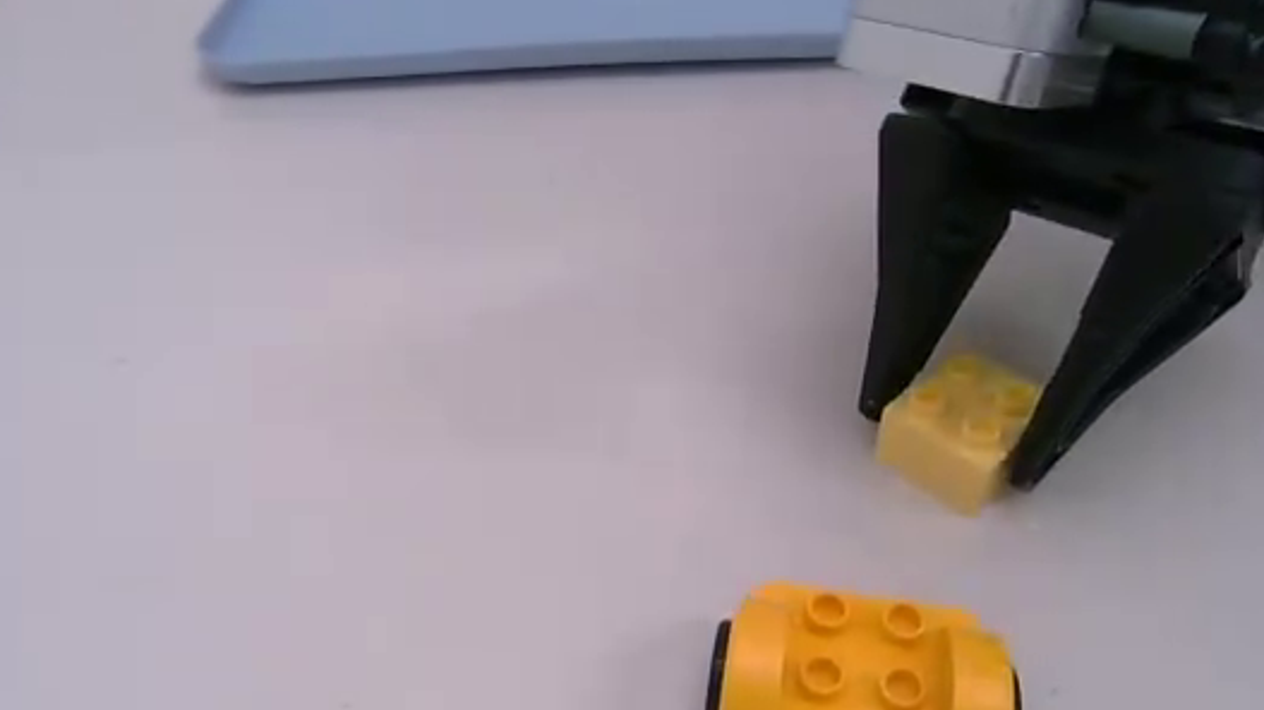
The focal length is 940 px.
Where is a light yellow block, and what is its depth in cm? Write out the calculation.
Position in the image: (950, 430)
Endpoints: (924, 488), (988, 362)
Apparent size = √((988 − 924)² + (488 − 362)²) = 141 px
Physical size ≈ 3.8 cm
Depth = focal length × physical size ÷ apparent size = 940 × 3.8 ÷ 141 = 25.3 cm
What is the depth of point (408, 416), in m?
0.282
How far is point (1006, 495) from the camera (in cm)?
25.0
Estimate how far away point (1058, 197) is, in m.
0.248
